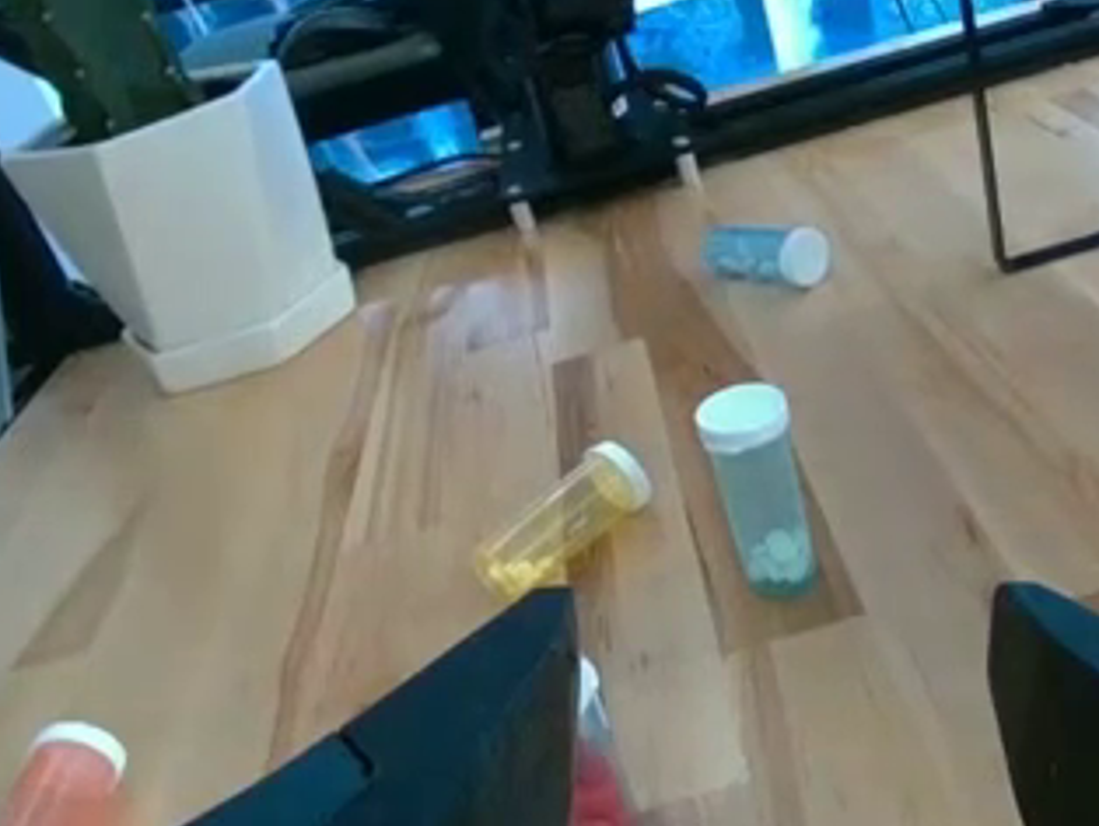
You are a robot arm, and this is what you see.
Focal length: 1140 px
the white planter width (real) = 0.124 m
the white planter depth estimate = 0.555 m
